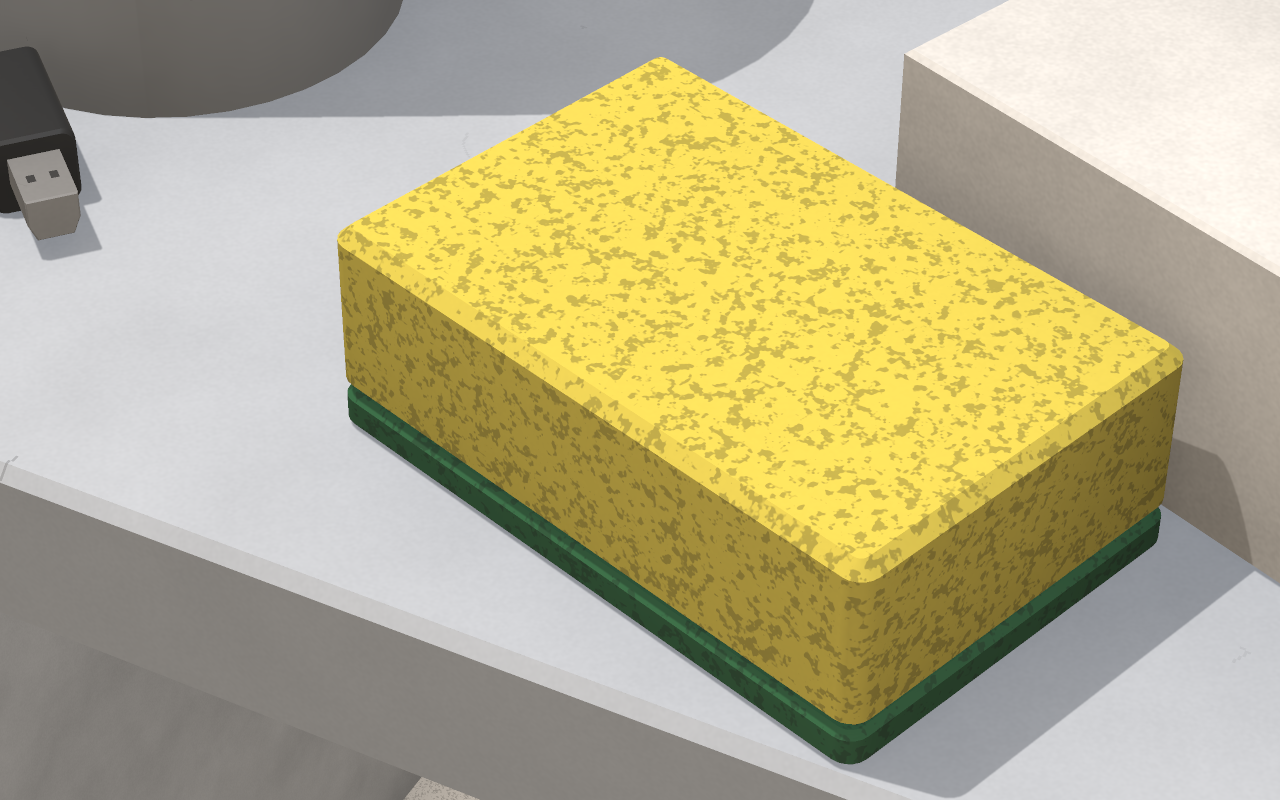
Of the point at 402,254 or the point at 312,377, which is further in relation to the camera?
the point at 312,377

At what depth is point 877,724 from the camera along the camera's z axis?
0.405 metres

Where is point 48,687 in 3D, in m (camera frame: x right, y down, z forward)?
(-0.229, 0.111, 1.270)

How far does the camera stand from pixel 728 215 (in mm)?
439

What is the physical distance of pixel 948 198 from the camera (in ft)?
1.482

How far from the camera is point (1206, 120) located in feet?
1.418

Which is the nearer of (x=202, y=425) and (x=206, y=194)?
(x=202, y=425)

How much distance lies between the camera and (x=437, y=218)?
0.439m

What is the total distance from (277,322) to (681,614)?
89 mm

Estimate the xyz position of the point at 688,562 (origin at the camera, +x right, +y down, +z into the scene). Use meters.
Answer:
(0.006, 0.020, 0.410)

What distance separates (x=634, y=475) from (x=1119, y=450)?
2.45 inches

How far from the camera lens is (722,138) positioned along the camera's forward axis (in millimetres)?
453

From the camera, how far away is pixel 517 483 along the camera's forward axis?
43.2 centimetres

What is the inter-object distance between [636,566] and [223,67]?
5.29 inches

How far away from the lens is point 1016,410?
16.07 inches

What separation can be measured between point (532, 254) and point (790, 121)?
3.73 inches
